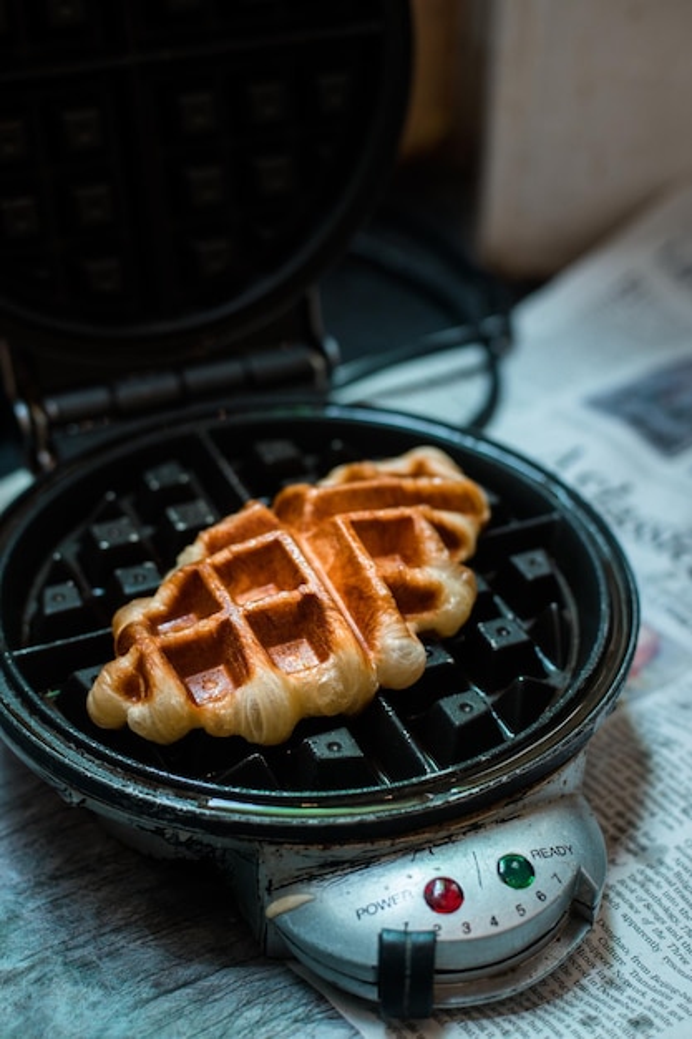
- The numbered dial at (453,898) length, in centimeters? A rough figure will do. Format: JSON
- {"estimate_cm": 10}
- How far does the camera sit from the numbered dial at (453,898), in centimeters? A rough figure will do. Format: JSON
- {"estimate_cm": 56}
